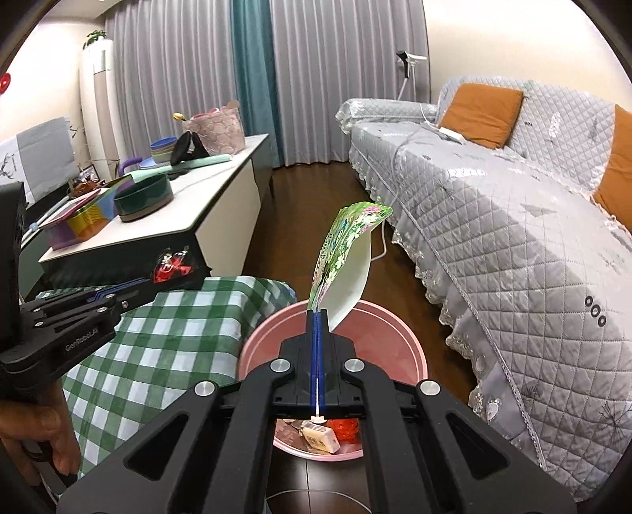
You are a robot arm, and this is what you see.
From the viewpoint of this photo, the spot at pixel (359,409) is 6 cm away.
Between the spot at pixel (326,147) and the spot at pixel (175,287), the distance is 212 cm.
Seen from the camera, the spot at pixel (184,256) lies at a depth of 21 cm.
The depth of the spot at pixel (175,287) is 19 cm.
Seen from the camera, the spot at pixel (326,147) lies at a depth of 202 cm.
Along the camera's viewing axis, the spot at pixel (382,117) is 138 cm out.
